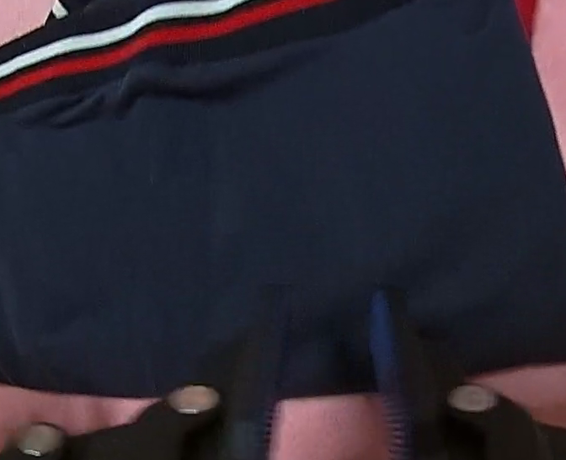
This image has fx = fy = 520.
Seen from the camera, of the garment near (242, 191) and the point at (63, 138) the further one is the point at (63, 138).
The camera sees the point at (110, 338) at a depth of 216 millimeters.
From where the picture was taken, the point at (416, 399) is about 84 millimeters away.
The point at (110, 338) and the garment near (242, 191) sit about 90 millimeters from each other.
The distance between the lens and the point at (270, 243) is 189 millimeters.
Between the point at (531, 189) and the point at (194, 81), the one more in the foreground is the point at (531, 189).
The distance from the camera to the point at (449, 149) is 164 millimeters.
